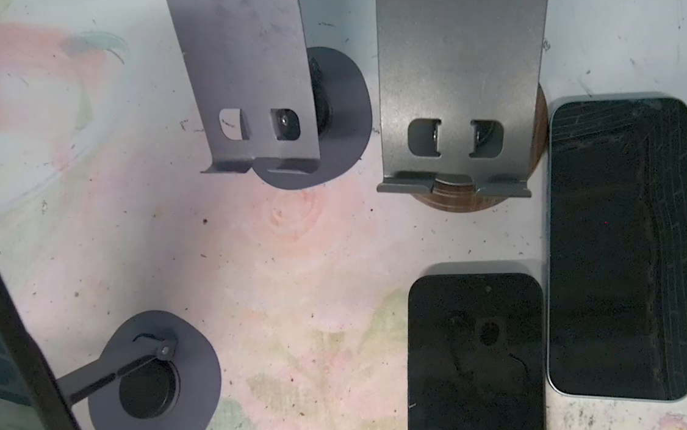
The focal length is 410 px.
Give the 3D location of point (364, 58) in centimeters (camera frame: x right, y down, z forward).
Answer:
(1.7, -8.7, 27.5)

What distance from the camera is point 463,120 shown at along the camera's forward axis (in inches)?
7.25

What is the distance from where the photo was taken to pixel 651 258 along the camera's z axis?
0.18 meters

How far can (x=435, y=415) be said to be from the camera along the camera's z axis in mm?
200

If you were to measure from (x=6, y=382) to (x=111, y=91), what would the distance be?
8.29 inches

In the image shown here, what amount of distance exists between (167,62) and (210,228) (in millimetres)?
113

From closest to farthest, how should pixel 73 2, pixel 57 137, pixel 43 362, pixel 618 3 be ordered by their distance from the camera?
pixel 43 362 → pixel 618 3 → pixel 57 137 → pixel 73 2

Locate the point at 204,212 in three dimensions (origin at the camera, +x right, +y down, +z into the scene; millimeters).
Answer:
(-83, 1, 285)

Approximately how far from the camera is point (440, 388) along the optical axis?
0.20 metres

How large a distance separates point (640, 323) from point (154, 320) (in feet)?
0.92

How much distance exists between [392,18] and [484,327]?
0.459 feet

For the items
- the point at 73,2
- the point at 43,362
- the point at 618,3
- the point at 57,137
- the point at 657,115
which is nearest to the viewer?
the point at 43,362

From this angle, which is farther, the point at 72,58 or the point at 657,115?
the point at 72,58

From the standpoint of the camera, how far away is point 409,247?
0.23m

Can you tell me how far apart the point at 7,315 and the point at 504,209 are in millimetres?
212

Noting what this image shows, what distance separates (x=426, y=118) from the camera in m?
0.19

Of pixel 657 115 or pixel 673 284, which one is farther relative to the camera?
pixel 657 115

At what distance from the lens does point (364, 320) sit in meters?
0.23

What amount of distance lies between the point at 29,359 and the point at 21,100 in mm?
247

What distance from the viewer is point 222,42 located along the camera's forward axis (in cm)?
21.4

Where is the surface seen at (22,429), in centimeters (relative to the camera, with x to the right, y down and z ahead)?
(-12.3, 8.0, 18.0)

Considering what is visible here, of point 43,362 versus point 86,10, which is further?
point 86,10

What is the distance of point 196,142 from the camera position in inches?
11.78
